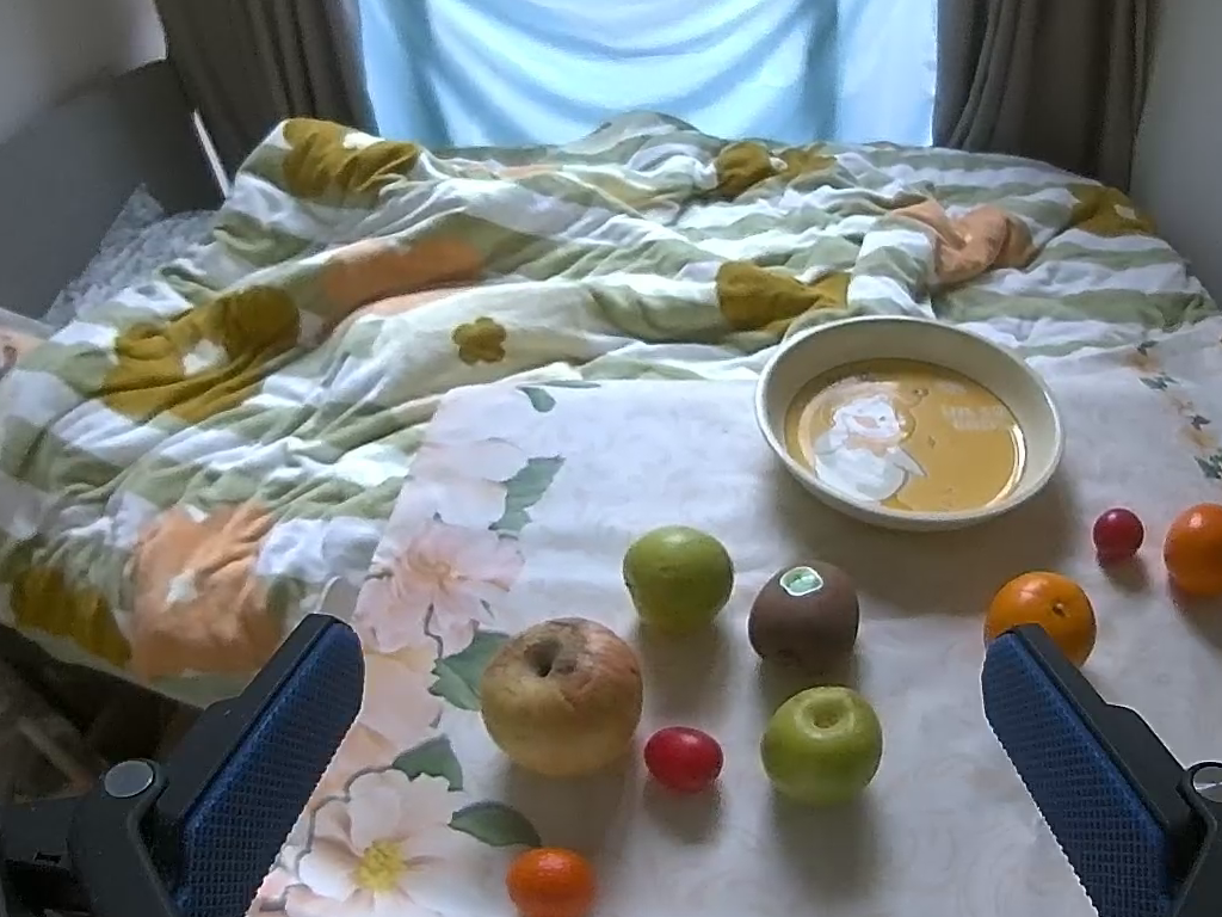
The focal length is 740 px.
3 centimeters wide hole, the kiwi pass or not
no
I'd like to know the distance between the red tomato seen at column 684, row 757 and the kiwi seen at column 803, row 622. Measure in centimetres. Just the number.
8.3
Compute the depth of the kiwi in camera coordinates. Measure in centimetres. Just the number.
32.5
